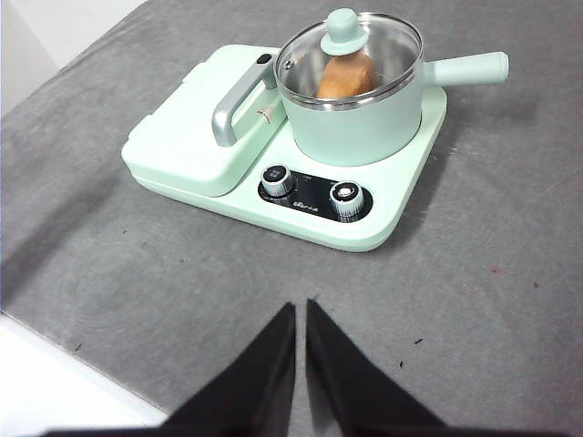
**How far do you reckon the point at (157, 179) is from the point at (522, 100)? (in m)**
0.480 m

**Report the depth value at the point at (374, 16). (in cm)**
46.4 cm

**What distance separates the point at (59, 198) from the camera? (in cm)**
62.7 cm

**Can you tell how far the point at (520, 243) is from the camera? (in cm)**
41.8 cm

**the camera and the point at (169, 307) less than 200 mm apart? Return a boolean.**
false

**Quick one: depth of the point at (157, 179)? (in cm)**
50.6 cm

